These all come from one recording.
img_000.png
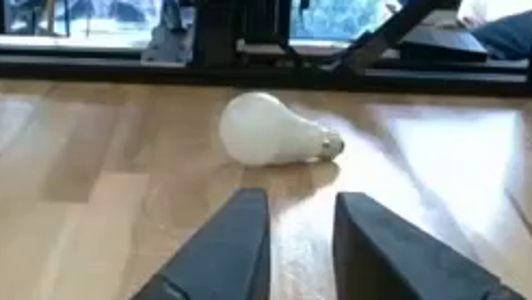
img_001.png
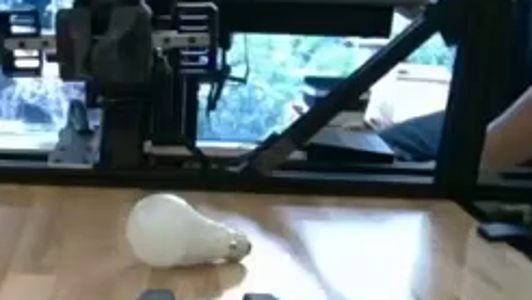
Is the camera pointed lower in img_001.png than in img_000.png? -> no
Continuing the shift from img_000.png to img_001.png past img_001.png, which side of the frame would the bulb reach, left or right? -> left
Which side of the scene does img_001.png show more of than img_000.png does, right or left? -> right
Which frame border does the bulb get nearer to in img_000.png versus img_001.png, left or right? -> right
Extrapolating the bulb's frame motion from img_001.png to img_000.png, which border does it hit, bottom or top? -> top
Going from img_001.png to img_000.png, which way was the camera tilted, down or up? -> down
